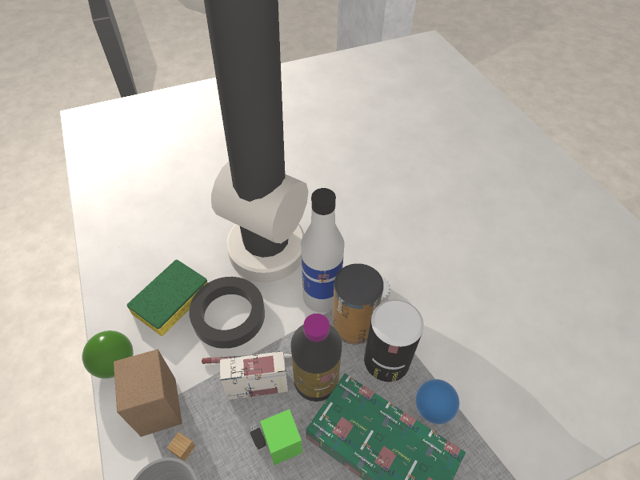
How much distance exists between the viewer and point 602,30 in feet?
8.805

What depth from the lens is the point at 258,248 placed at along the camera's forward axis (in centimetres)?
75.3

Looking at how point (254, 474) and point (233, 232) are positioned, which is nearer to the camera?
point (254, 474)

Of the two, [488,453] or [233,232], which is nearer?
[488,453]

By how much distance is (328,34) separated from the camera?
8.641 ft

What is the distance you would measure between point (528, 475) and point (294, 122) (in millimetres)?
770

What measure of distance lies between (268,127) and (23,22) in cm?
286.4

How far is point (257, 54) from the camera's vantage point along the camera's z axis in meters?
0.504

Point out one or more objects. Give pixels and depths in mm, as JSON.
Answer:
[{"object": "box", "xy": [146, 393], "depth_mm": 565}]

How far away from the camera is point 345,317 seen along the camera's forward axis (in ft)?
2.142

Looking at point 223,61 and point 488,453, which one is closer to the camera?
point 223,61

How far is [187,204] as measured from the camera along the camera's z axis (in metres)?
0.886

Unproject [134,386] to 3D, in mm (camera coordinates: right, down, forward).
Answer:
(-221, 174, 570)

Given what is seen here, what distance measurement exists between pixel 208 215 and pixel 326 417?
16.99 inches

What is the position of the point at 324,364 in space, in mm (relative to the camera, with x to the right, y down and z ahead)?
(5, 148, 570)

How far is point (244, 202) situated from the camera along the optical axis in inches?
26.50

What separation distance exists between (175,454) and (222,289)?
0.246m

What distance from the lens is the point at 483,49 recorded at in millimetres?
2550
